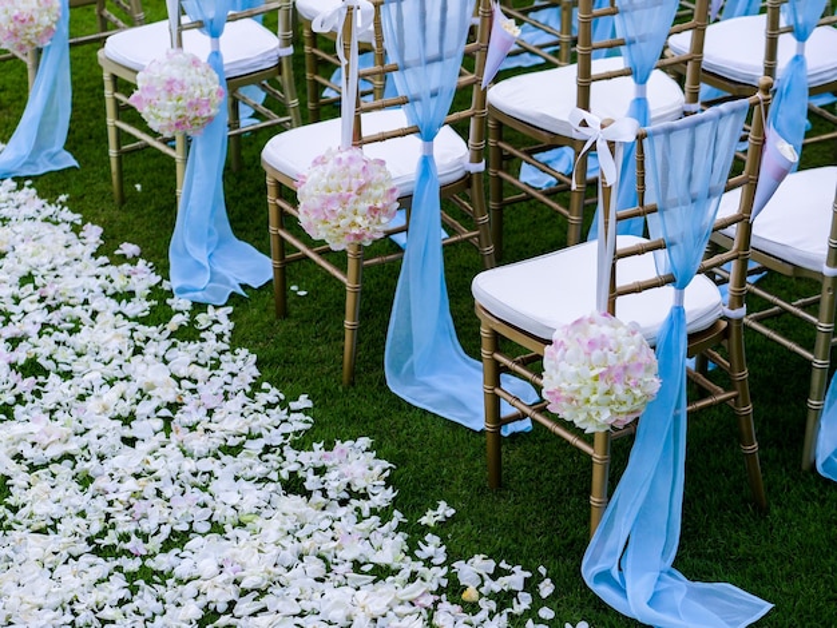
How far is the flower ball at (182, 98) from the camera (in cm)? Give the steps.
Edges: (145, 121), (211, 66)
Physical span: about 26.7 cm
Span in pixels = sqrt((211 - 145)^2 + (121 - 66)^2) = 86 px
Focal length: about 1280 px
Depth = focal length * physical span / span in pixels = 1280 * 26.7 / 86 = 397.4 cm
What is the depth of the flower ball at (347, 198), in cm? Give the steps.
Edges: (342, 148), (342, 250)
Physical span: about 26.4 cm
Span in pixels = 250 - 148 = 102 px
Depth = focal length * physical span / span in pixels = 1280 * 26.4 / 102 = 331.3 cm
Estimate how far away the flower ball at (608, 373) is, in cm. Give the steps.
Edges: (597, 312), (597, 432)
Physical span: about 24.3 cm
Span in pixels = 432 - 312 = 120 px
Depth = focal length * physical span / span in pixels = 1280 * 24.3 / 120 = 259.2 cm
